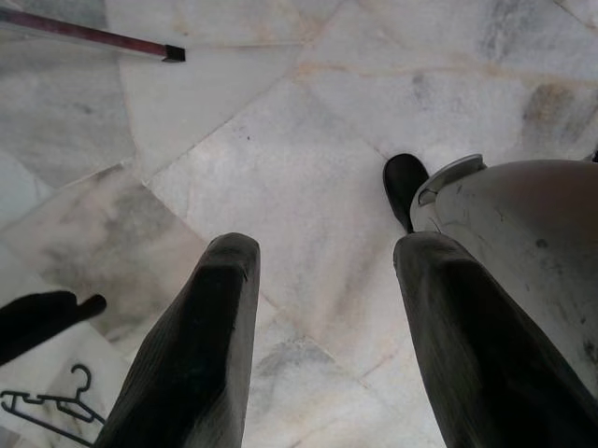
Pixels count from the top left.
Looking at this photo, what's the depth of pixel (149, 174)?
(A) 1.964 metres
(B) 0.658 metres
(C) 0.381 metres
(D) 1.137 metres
(B)
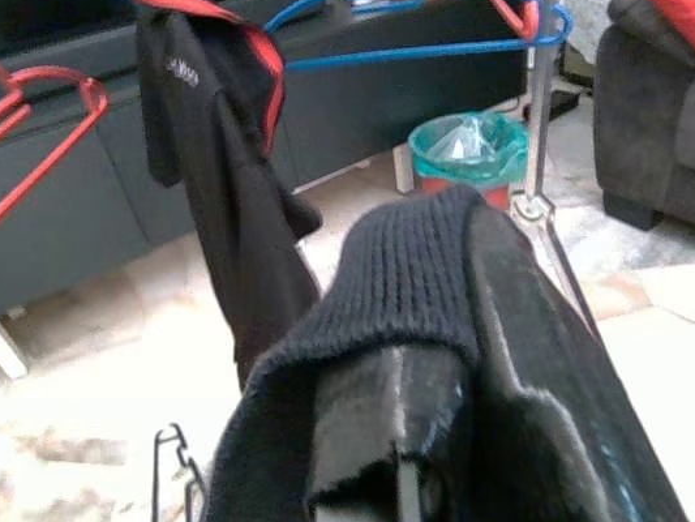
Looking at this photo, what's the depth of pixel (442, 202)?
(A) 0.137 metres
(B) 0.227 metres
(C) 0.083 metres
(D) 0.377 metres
(C)
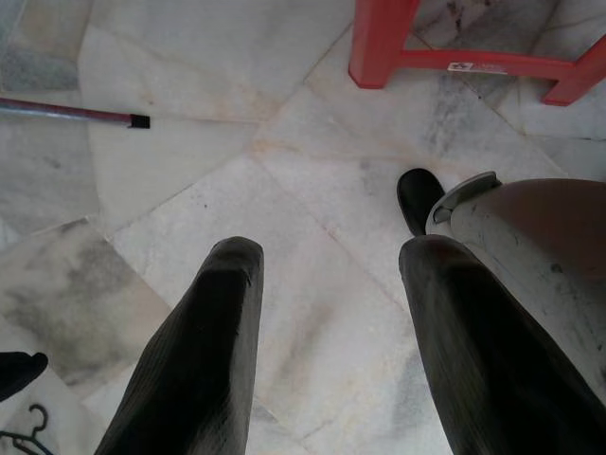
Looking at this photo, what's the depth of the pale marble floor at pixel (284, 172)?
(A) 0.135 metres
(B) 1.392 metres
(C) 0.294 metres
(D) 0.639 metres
(D)
